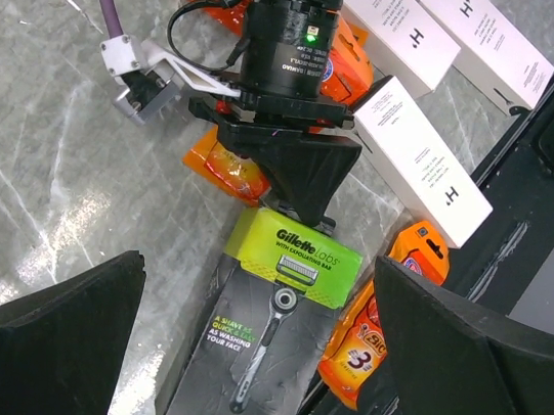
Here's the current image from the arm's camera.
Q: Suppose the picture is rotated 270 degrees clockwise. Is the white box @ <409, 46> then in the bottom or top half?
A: Top.
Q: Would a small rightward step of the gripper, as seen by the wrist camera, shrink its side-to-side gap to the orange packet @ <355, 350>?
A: Yes.
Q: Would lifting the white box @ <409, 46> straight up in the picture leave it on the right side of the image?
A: Yes.
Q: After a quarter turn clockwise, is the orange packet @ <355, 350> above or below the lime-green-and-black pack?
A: Below.
